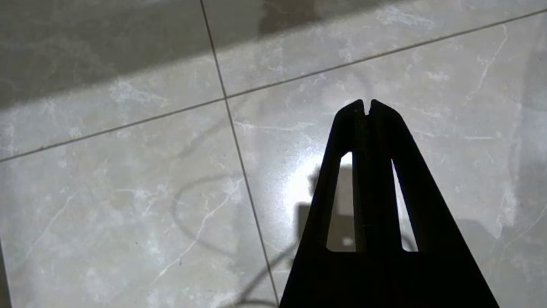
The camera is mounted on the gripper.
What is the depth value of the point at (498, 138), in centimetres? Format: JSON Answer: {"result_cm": 63.6}
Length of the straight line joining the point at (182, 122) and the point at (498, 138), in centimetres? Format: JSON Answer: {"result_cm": 48.5}
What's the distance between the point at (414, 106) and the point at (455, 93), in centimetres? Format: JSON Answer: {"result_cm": 6.8}
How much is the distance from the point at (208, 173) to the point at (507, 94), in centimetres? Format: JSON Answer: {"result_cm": 47.5}
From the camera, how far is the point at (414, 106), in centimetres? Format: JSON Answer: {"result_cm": 65.9}
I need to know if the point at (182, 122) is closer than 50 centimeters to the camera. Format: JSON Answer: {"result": false}
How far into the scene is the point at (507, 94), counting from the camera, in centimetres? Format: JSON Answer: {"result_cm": 64.1}
